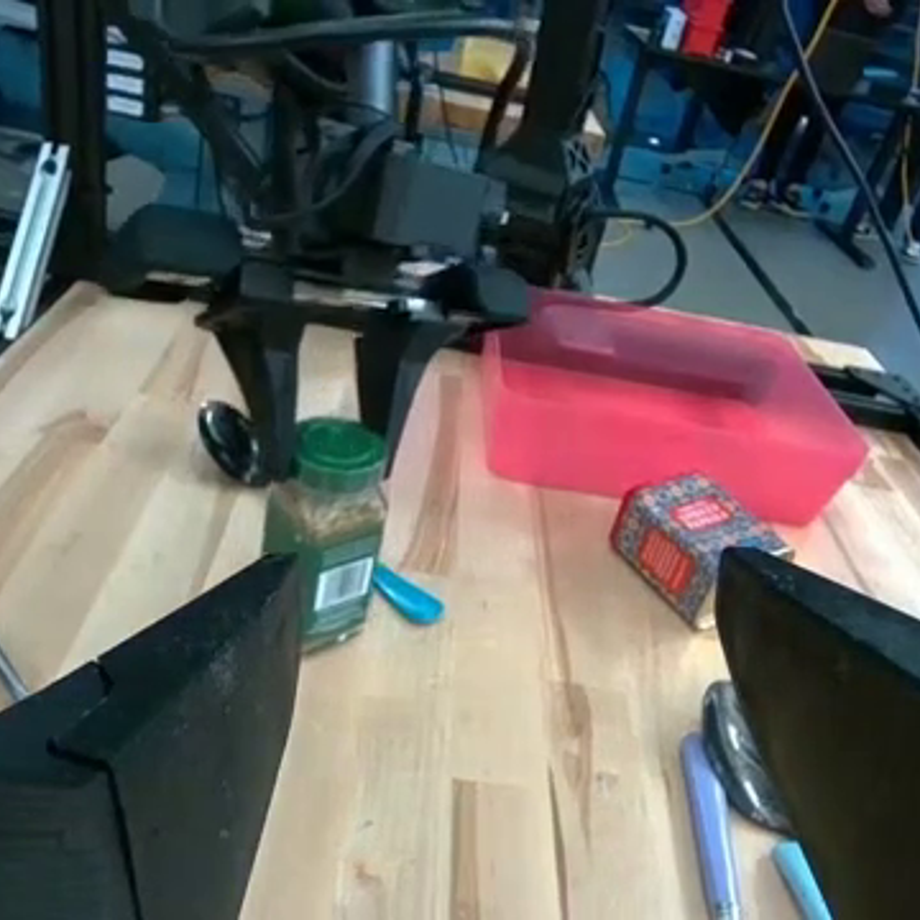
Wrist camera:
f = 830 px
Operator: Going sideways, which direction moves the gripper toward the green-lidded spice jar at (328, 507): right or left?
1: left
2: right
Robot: 1: left
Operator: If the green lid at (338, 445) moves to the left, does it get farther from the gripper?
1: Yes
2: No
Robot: 1: Yes
